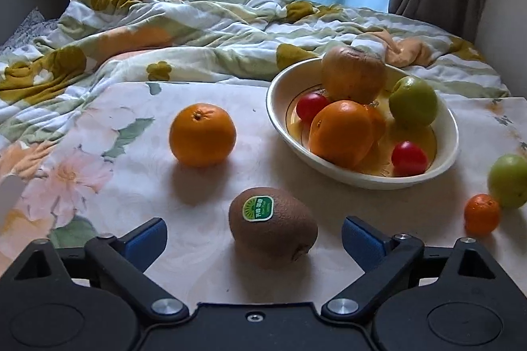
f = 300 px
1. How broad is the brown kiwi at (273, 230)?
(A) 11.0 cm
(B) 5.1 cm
(B) 5.1 cm
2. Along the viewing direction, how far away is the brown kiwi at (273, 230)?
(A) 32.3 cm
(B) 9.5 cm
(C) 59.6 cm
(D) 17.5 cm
(D) 17.5 cm
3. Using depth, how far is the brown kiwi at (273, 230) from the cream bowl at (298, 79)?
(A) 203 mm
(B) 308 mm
(A) 203 mm
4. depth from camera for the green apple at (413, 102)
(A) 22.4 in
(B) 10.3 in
(B) 10.3 in
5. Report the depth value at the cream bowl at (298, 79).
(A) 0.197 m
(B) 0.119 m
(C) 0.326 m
(C) 0.326 m
